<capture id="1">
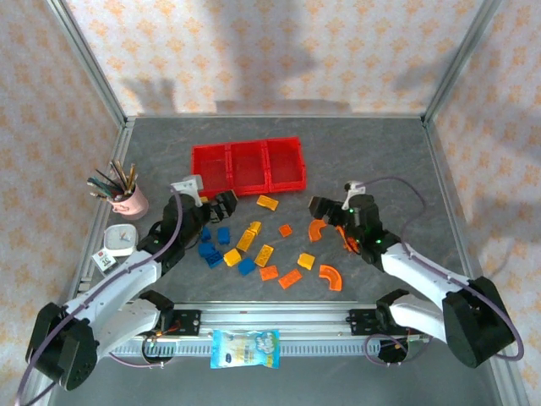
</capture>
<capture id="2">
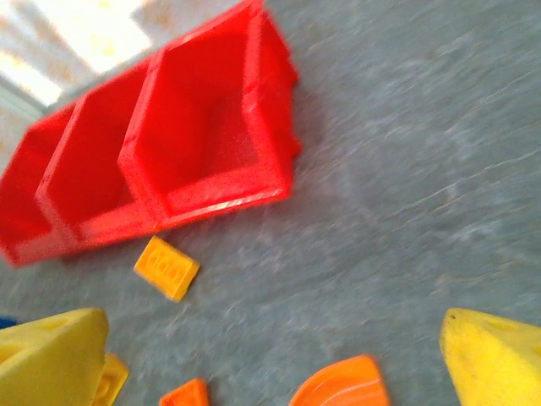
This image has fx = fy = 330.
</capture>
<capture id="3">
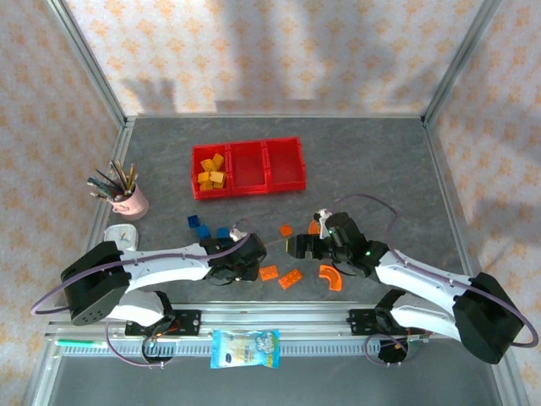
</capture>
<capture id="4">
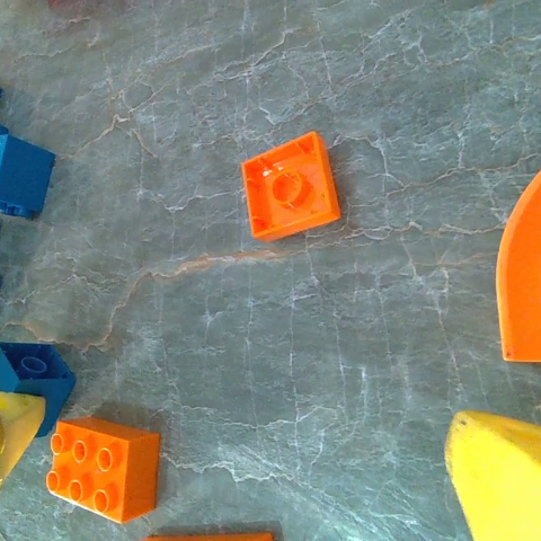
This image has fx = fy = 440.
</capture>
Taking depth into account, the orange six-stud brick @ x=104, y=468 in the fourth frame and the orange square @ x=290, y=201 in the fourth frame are 0.129 metres apart.
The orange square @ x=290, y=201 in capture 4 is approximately 0.033 metres in width.
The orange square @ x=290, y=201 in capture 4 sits 0.159 metres from the camera.
